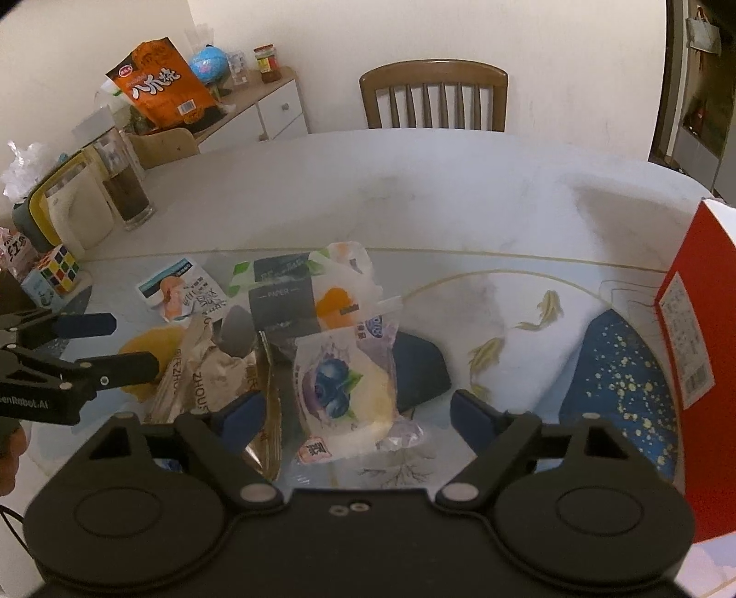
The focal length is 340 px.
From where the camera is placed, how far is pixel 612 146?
0.870 meters

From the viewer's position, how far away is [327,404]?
6.75 inches

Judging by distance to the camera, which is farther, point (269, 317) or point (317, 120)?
point (317, 120)

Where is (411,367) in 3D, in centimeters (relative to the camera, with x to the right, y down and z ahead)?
(3.3, 3.5, 22.6)

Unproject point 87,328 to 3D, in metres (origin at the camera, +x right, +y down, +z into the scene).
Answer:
(-0.223, 0.011, 0.213)

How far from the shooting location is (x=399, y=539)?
44 millimetres

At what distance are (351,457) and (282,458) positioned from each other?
42mm

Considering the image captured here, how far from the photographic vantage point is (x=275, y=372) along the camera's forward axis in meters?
0.203

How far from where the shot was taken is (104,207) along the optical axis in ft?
1.456

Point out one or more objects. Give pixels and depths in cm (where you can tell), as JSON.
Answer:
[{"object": "blueberry bread packet", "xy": [345, 391], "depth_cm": 17.3}, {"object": "red open box", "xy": [695, 340]}, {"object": "white kettle", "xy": [78, 209], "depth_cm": 38.8}]

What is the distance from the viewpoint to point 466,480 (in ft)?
0.198

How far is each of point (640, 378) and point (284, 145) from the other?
58.3 cm

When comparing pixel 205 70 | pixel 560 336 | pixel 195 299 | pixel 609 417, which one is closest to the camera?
pixel 609 417

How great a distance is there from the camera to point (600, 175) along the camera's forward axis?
0.353m

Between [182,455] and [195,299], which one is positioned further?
[195,299]

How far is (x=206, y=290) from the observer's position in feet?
0.981

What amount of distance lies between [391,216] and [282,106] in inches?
33.52

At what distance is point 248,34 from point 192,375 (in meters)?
1.245
